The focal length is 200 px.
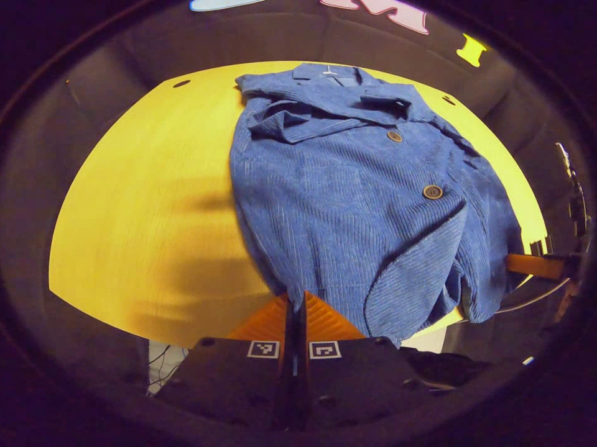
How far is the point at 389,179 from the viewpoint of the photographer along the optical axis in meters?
0.20

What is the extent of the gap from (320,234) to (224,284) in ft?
0.32

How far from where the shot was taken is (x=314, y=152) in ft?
0.72

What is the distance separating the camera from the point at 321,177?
204 mm

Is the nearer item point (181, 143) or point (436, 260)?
point (436, 260)

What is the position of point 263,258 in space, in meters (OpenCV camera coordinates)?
(-0.030, 0.034, 0.164)

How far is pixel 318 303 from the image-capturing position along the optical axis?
126 mm

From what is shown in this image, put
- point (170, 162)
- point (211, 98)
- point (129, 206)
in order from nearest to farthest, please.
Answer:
point (129, 206) → point (170, 162) → point (211, 98)

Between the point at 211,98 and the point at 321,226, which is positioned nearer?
the point at 321,226

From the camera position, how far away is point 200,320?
0.14 metres

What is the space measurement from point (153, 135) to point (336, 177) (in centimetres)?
32.9

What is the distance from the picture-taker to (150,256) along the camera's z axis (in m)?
0.17

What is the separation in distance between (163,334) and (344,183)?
10.11 inches

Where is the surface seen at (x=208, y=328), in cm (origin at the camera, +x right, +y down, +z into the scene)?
(-7.9, 10.5, 13.9)

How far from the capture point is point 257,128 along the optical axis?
0.22 metres

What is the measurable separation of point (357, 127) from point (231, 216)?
0.21 m

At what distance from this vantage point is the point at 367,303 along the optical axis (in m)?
0.15

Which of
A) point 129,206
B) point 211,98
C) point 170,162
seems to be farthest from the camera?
point 211,98

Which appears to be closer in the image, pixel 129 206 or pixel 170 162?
pixel 129 206

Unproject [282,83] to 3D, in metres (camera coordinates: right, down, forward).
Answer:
(-0.027, -0.288, 0.274)

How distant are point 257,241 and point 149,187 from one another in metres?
0.18

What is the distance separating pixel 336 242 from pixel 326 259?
2.1cm

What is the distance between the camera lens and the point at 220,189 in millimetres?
200
